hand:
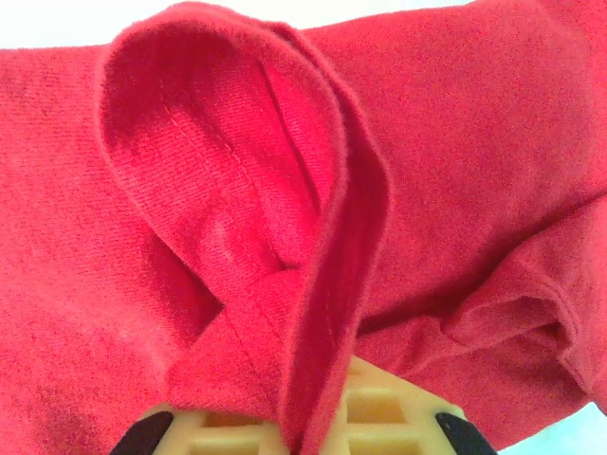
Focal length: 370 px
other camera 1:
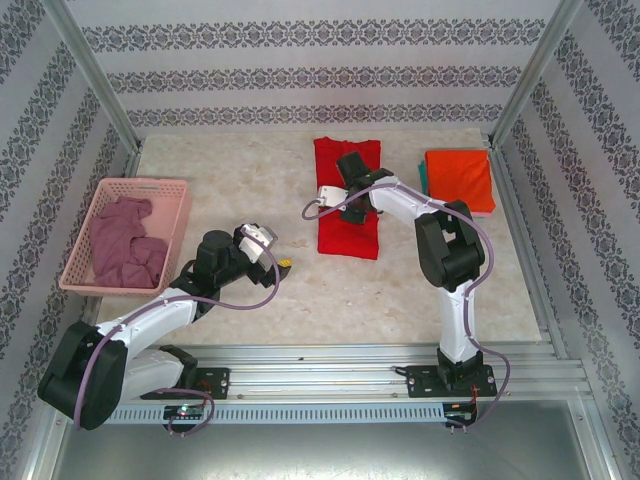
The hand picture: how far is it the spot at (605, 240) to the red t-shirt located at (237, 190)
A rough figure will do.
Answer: 137 mm.
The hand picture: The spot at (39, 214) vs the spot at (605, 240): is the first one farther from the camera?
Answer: No.
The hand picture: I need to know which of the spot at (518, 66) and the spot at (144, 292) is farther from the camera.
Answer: The spot at (518, 66).
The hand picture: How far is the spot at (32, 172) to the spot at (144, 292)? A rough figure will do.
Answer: 34 mm.
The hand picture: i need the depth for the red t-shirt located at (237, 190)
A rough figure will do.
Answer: 81 mm.
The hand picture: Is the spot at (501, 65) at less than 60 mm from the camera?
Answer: No.
